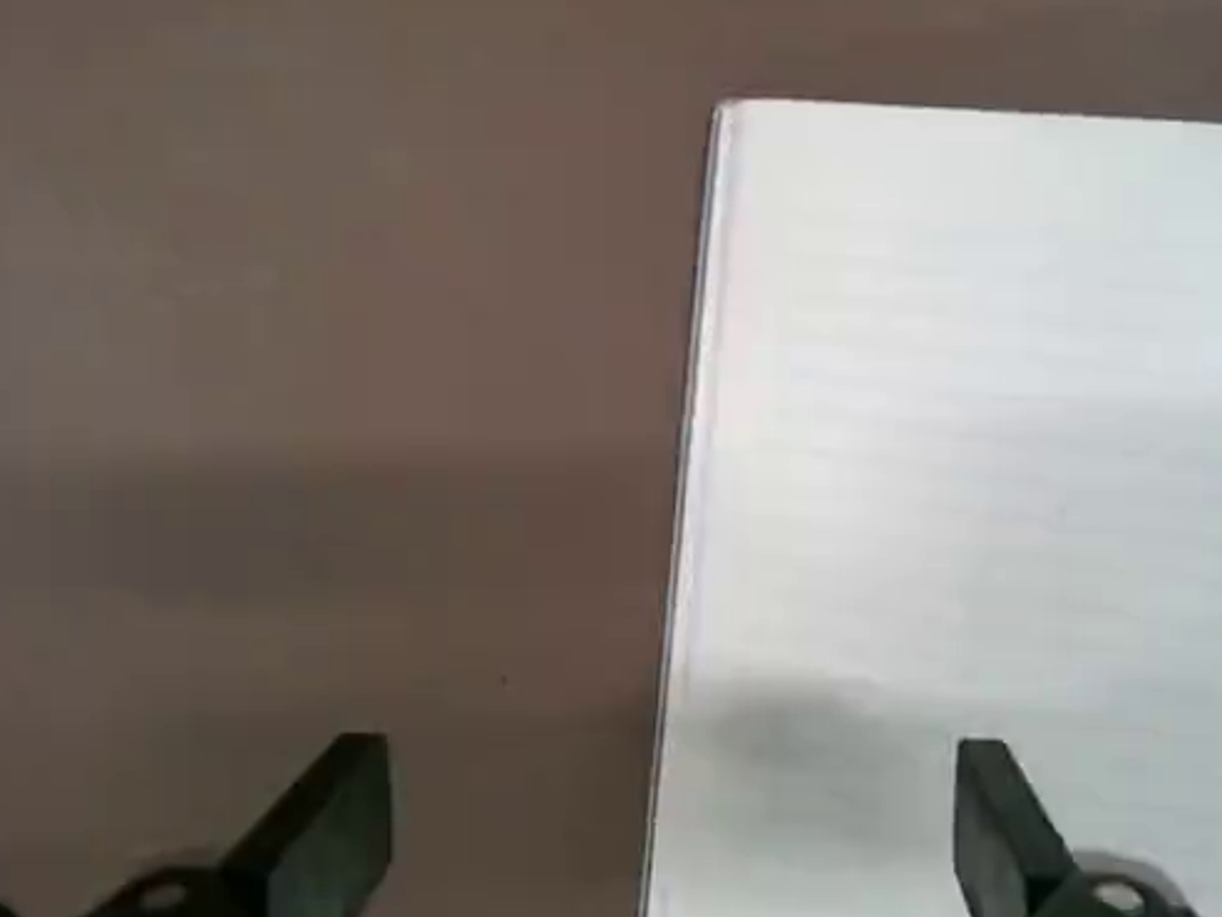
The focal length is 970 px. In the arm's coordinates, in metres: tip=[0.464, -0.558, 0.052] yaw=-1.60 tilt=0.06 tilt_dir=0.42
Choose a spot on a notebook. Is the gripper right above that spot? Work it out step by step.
Notebook: at (1104, 431)
Spot straight below the gripper: (703, 650)
Gap right in the picture ≈ 0.085 m
Gap up in the picture ≈ 0.048 m
Picture right, in the arm's axes = (cos(yaw), sin(yaw)) = (cos(-1.60), sin(-1.60)) = (-0.029, -1.000)
Picture up, in the arm's axes = (-sin(yaw), cos(yaw)) = (1.000, -0.029)
Move = gap right * picture right + gap up * picture up = 0.085 * (-0.029, -1.000) + 0.048 * (1.000, -0.029) = (0.046, -0.086) m
Target = tip + move = (0.464, -0.558) + (0.046, -0.086) = (0.510, -0.644) m
Length of the move = sqrt(0.046^2 + (-0.086)^2) = 0.098 m
Lined up (within 0.02 m)? 0.098 >= 0.02, so no
